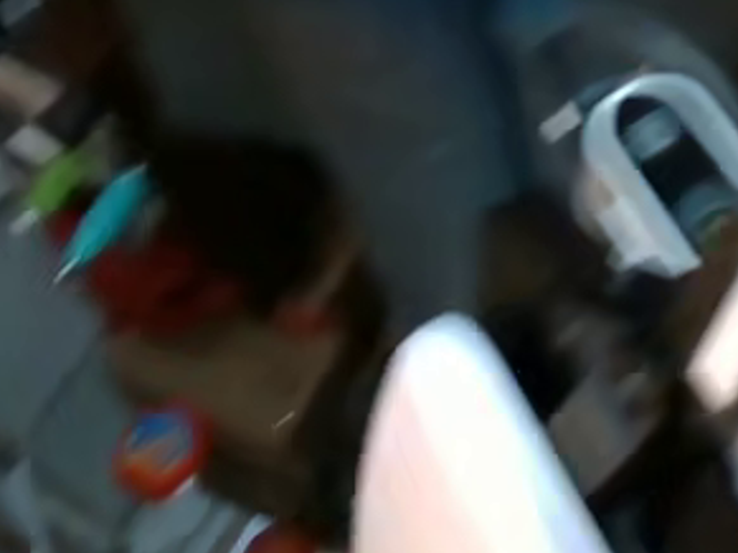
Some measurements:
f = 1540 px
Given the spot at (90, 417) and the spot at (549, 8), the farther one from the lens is the spot at (90, 417).
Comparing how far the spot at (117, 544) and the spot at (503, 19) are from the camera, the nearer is the spot at (503, 19).
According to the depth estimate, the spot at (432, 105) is 108.5 cm from the camera.
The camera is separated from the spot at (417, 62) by 105.9 cm.
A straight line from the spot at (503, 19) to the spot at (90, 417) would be 333.7 cm long.
